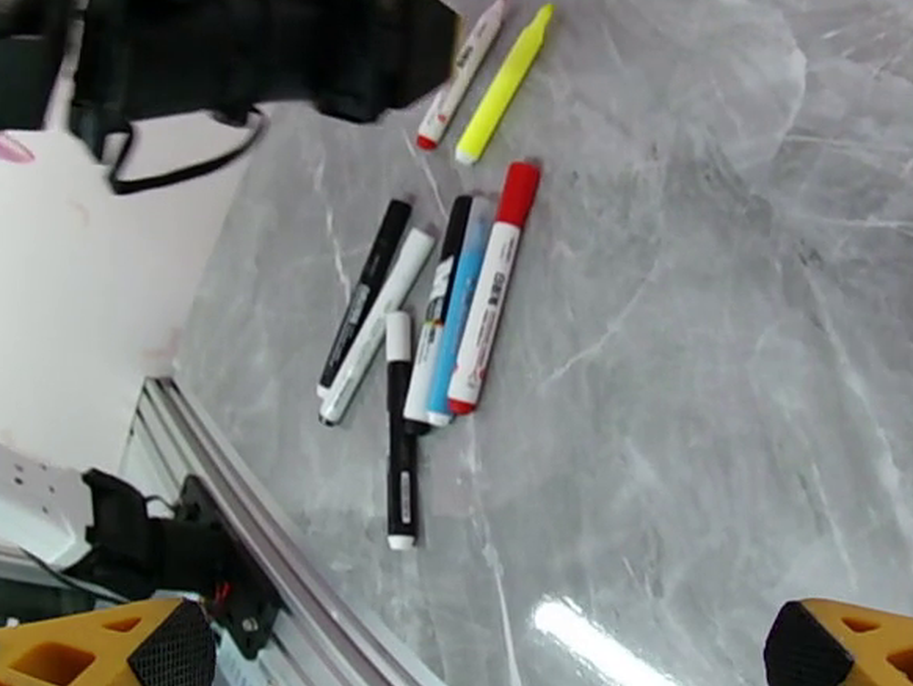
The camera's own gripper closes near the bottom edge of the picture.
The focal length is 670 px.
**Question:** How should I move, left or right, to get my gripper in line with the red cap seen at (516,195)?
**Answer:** Right.

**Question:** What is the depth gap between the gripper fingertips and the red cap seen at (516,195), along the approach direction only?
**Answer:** 30.4 cm.

